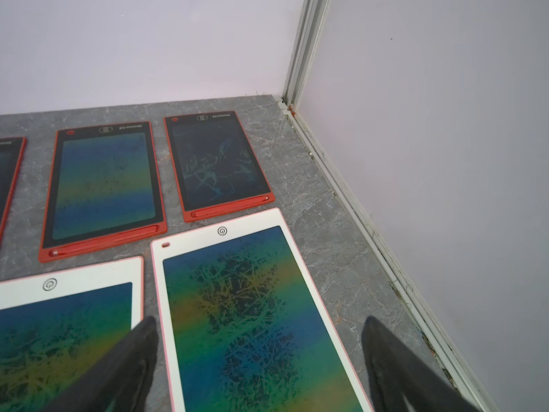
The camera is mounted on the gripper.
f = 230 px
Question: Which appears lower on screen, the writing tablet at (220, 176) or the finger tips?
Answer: In the picture, the finger tips appear lower than the writing tablet at (220, 176).

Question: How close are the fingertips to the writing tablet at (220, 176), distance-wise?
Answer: Something like 12.6 inches.

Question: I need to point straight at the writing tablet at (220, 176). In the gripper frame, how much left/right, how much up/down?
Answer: Move the gripper 2.6 inches to the left and 2.1 inches down.

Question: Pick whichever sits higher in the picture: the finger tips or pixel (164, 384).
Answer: The finger tips are higher in the picture.

